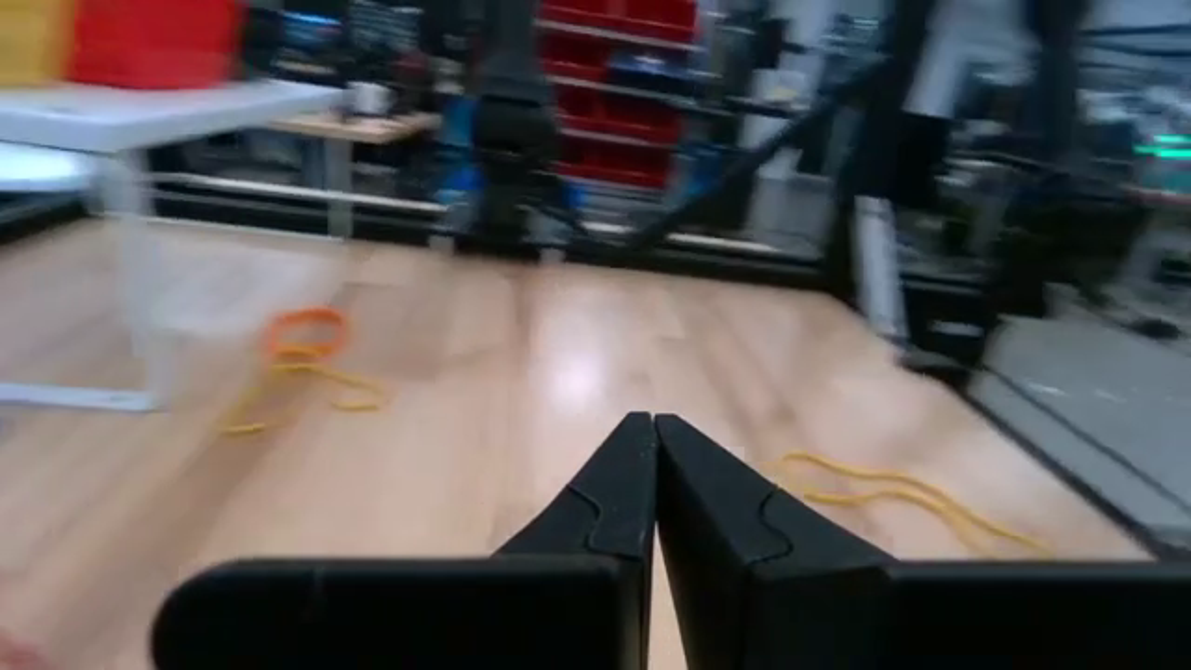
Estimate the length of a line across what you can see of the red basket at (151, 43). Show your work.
Real size ≈ 10.3 cm
Opposite edges: (75, 44), (237, 44)
Size in pixels = 237 - 75 = 162 px
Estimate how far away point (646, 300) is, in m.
0.551
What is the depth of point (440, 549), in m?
0.243
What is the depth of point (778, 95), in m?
3.782
